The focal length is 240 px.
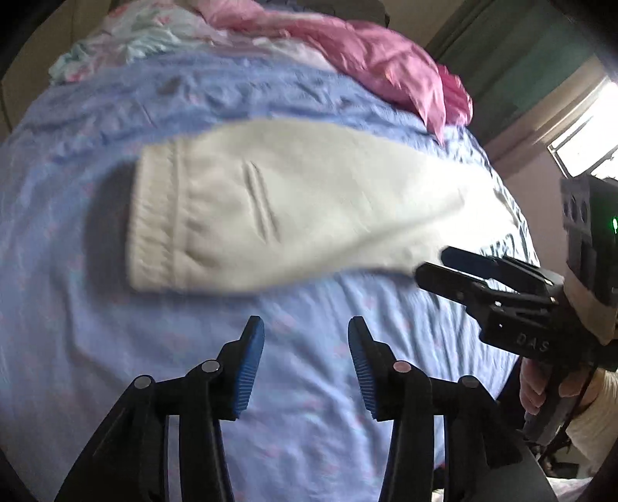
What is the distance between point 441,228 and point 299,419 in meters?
0.354

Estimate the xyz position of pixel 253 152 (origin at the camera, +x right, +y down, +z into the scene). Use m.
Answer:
(-0.058, -0.124, 0.246)

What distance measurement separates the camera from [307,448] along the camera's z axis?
18.3cm

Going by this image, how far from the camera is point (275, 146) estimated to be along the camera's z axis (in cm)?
25.9

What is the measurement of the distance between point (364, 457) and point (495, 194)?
856 mm

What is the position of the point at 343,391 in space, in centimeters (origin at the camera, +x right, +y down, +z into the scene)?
(3.9, 13.6, 21.7)

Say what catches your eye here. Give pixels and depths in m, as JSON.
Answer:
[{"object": "pink garment", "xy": [386, 66], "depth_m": 0.411}, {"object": "white pants", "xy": [278, 209], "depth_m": 0.227}, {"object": "blue bedsheet", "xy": [116, 367], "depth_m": 0.143}]

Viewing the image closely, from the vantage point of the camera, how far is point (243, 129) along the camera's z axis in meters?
0.237

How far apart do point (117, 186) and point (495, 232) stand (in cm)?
80.6

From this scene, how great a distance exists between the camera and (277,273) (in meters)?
0.204

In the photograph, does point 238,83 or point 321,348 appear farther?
point 238,83

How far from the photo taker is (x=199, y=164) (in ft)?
0.655

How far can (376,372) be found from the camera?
74 millimetres

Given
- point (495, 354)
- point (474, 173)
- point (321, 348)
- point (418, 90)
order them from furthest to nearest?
1. point (474, 173)
2. point (418, 90)
3. point (495, 354)
4. point (321, 348)

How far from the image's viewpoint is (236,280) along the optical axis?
184mm

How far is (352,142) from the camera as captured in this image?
1.046 feet

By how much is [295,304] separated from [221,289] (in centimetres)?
7.8

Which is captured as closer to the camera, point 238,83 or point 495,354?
point 238,83
